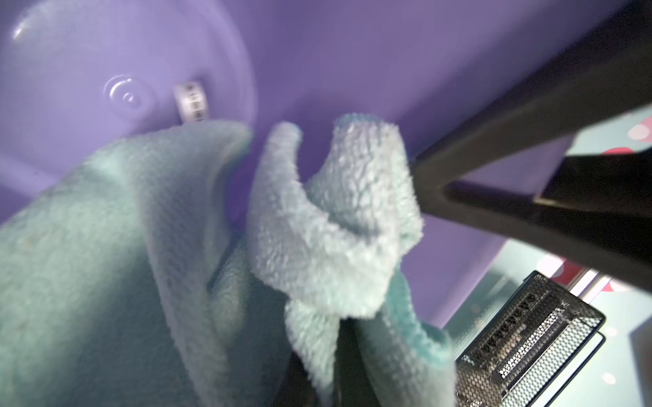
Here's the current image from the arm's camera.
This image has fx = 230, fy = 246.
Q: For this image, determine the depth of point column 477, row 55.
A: It's 5.8 cm away.
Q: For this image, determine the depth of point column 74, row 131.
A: It's 15.4 cm away.
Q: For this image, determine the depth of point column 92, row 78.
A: It's 14.7 cm away.
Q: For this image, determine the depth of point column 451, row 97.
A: It's 6.6 cm away.
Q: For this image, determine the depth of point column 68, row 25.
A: It's 13.1 cm away.
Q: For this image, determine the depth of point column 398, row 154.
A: It's 6.5 cm away.
